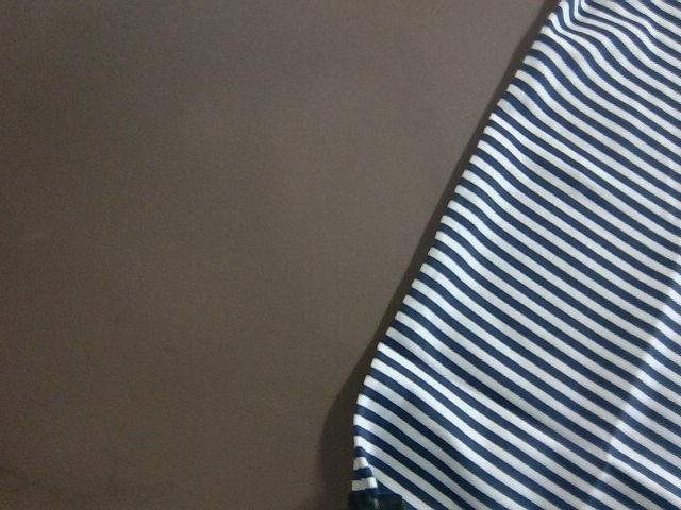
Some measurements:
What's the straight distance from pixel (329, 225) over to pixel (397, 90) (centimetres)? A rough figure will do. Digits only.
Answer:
6
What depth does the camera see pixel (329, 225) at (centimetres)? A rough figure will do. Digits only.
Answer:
18
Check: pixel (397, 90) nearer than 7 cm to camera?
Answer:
Nope.
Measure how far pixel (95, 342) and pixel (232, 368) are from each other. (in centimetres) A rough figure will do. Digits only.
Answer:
5
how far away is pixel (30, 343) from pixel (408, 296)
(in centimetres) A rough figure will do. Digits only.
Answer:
13
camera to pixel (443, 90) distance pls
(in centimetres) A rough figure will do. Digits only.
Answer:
19
